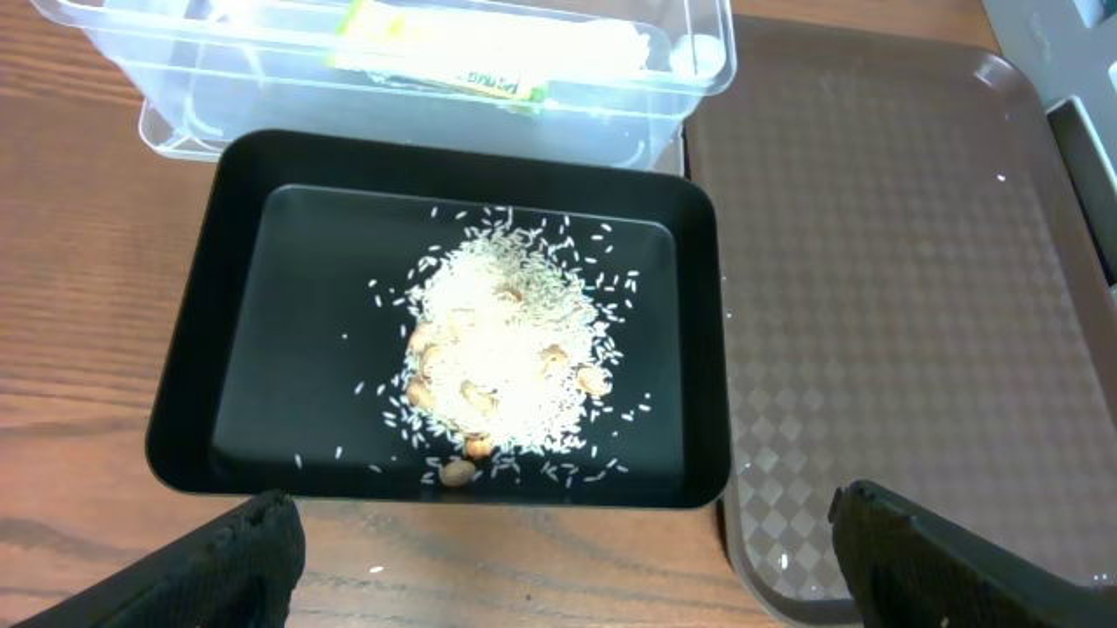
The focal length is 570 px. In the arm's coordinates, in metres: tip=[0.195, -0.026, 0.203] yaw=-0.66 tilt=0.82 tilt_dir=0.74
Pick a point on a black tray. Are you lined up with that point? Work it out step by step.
Black tray: at (229, 349)
Where the gripper would land, going straight down: (485, 517)
Gap right in the image ≈ -0.138 m
Gap up in the image ≈ 0.082 m
Image right, in the arm's axes = (cos(yaw), sin(yaw)) = (cos(-0.66), sin(-0.66)) = (0.790, -0.613)
Image up, in the arm's axes = (-sin(yaw), cos(yaw)) = (0.613, 0.790)
Move = gap right × image right + gap up × image up = -0.138 × (0.790, -0.613) + 0.082 × (0.613, 0.790) = (-0.059, 0.149) m
Target = tip + move = (0.195, -0.026) + (-0.059, 0.149) = (0.136, 0.123) m
Distance to move = √((-0.059)² + 0.149²) = 0.160 m
Lined up (within 0.02 m)? 0.160 ≥ 0.02, so no
